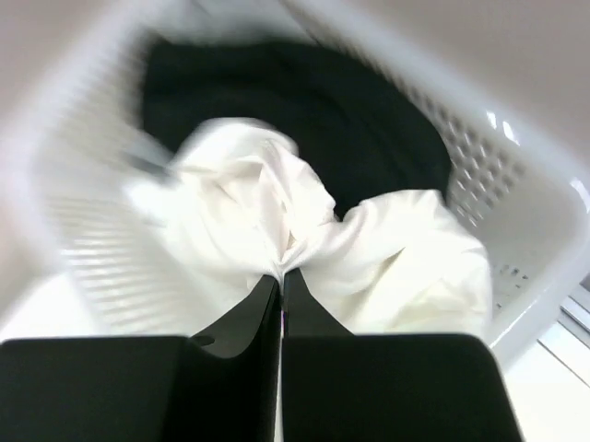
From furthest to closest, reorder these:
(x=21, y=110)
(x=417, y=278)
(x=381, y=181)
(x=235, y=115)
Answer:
(x=21, y=110), (x=235, y=115), (x=381, y=181), (x=417, y=278)

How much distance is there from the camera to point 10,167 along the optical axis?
0.947 ft

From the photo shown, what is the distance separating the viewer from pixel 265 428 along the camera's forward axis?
7.1cm

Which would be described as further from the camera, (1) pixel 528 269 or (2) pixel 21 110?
(2) pixel 21 110

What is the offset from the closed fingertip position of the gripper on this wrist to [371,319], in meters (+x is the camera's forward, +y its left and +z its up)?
(0.009, -0.037, -0.022)

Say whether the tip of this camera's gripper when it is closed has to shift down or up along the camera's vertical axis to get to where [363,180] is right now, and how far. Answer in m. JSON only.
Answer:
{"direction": "up", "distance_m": 0.048}

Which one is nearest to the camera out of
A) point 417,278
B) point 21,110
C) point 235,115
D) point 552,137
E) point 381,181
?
point 417,278

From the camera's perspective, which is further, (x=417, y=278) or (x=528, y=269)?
(x=528, y=269)

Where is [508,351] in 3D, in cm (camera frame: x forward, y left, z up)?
(17.3, -10.2, -6.1)

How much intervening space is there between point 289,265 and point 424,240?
0.214 feet

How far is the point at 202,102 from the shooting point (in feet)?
0.89

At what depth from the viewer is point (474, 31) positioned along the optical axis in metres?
0.18

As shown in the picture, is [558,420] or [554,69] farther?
[558,420]

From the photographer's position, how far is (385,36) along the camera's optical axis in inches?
8.91

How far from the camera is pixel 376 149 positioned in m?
0.23

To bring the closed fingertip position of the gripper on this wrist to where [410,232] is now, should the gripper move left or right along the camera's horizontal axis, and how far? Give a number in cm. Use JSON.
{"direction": "right", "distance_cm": 5.6}

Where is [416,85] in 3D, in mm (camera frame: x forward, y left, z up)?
(225, -75, 87)

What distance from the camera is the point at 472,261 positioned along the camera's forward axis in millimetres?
159

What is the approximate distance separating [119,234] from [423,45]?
274mm

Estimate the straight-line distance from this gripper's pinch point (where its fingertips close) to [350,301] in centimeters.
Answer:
3.5

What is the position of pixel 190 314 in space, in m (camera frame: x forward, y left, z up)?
(0.293, 0.086, -0.073)

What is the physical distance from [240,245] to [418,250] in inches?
3.07

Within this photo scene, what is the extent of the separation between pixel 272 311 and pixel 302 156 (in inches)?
6.27

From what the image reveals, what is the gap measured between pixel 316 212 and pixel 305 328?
71 mm

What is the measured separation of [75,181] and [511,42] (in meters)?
0.33

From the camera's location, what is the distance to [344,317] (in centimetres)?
16.1

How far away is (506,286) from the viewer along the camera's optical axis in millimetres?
194
